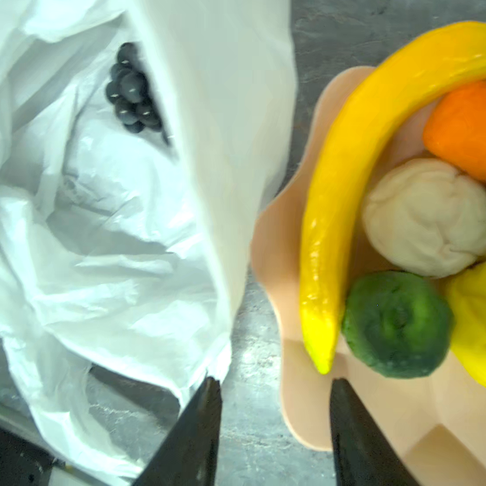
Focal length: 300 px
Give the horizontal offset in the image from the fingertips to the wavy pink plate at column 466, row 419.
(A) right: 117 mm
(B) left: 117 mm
A
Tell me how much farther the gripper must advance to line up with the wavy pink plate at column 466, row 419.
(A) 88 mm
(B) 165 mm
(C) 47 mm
C
